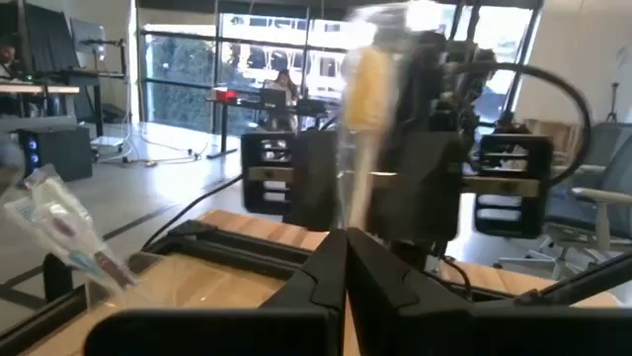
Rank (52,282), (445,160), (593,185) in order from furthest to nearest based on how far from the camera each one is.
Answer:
1. (593,185)
2. (52,282)
3. (445,160)

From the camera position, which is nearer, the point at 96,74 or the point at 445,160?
the point at 445,160

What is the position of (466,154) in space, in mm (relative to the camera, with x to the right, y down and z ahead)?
(83, -15, 178)

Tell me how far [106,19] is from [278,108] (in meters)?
2.802

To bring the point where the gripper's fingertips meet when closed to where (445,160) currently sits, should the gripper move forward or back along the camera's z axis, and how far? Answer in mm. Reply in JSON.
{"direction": "forward", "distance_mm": 63}

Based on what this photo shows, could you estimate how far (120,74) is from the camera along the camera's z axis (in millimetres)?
3934

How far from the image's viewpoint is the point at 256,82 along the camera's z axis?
4.225m

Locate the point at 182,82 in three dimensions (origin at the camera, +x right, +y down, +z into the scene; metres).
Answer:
(-1.914, -1.383, 4.480)

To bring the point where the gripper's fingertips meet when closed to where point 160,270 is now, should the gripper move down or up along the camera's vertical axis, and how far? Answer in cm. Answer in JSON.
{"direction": "down", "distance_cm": 9.6}

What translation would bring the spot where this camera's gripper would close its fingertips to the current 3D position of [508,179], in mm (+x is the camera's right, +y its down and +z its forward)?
(94, -20, 65)

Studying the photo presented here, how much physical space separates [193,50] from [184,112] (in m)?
0.851

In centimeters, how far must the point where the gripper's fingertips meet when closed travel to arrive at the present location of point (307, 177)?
8.7

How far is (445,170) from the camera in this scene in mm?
173

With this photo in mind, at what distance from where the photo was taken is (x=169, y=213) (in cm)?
255.0

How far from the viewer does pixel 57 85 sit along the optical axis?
288.2 centimetres

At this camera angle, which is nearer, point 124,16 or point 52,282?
point 52,282

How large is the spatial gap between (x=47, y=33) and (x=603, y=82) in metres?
5.894

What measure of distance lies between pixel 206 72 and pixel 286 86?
4.324ft

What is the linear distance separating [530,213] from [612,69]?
15.037 feet

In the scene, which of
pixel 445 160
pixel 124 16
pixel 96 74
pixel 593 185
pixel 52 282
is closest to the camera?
pixel 445 160

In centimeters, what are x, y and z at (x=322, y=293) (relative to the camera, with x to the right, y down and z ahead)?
(0.1, 2.2, 6.3)

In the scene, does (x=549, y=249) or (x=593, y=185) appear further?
(x=549, y=249)

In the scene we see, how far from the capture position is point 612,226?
1778mm

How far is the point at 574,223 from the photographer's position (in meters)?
1.840

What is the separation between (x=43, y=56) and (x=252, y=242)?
403.7 cm

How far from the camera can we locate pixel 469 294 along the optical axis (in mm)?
441

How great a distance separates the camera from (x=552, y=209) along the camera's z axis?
78.07 inches
